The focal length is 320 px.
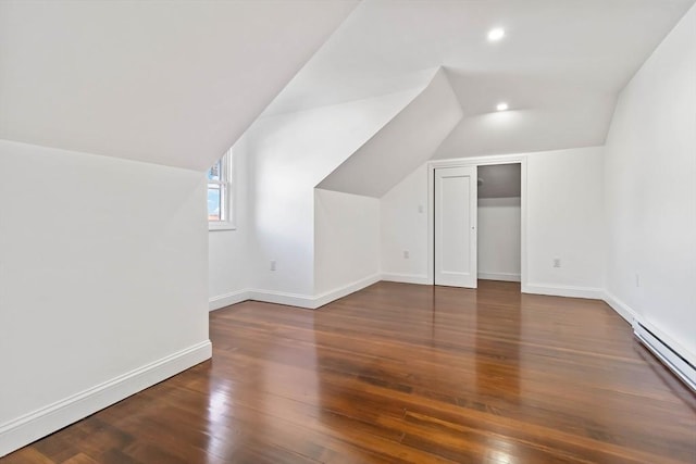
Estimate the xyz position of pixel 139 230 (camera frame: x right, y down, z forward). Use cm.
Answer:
(-120, -1, 184)

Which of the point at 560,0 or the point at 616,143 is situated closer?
the point at 560,0

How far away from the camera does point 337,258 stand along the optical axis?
4.04 m

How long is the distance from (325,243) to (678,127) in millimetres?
3061

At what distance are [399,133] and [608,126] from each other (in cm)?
236

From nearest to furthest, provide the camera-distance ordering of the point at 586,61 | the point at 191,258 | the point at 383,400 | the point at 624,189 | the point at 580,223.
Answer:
the point at 383,400
the point at 191,258
the point at 586,61
the point at 624,189
the point at 580,223

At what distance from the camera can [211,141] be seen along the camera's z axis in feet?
6.70

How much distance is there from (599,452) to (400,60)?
264cm

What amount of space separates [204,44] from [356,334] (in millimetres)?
2284

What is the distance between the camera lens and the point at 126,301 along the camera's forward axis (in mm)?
1779

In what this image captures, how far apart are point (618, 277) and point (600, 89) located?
1918 mm

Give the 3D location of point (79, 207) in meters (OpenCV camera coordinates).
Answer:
(-1.32, -0.12, 1.58)

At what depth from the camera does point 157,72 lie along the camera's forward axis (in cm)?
146

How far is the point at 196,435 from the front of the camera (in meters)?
1.45

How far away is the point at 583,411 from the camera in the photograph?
5.30 ft

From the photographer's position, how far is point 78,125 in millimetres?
1459

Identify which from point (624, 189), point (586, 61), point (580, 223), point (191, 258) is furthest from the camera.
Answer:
point (580, 223)

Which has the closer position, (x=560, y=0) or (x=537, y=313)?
(x=560, y=0)

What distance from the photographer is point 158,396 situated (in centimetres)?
178

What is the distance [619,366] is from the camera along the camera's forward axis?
2121 millimetres

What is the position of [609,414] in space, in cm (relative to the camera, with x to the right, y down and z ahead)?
(130, 91, 159)

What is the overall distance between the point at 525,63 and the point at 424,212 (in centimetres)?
256

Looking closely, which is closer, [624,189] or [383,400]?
[383,400]
